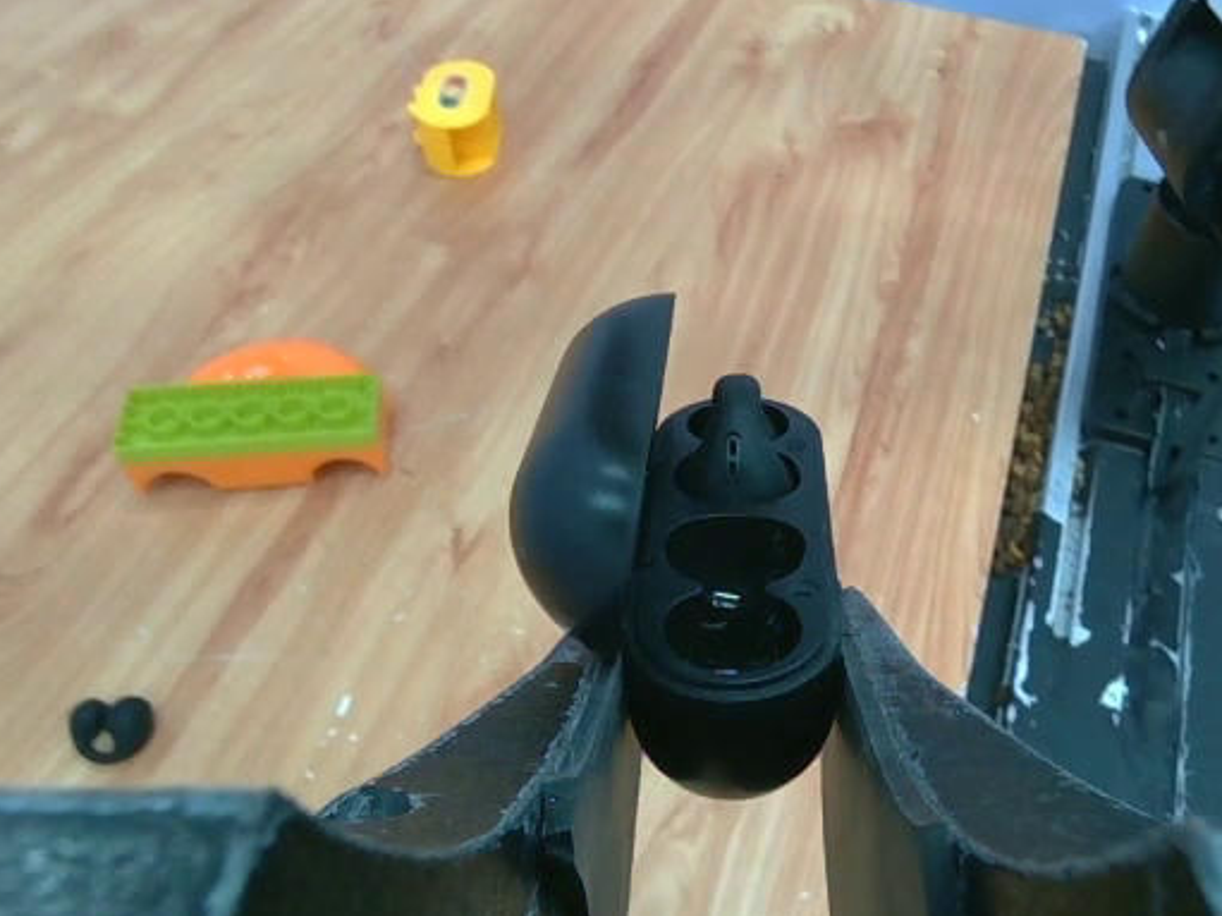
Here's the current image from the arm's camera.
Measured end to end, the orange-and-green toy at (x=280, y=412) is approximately 4.0 inches.
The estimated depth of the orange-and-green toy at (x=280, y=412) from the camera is 16.0 inches.
